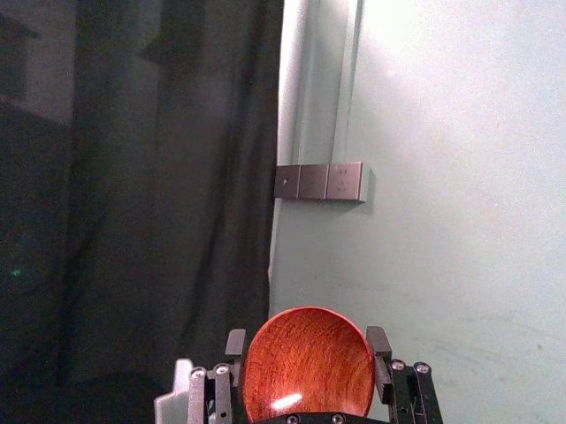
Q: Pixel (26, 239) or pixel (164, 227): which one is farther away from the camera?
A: pixel (164, 227)
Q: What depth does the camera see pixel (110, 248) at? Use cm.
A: 77
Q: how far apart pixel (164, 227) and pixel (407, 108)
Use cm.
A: 62
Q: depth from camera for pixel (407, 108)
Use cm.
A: 75
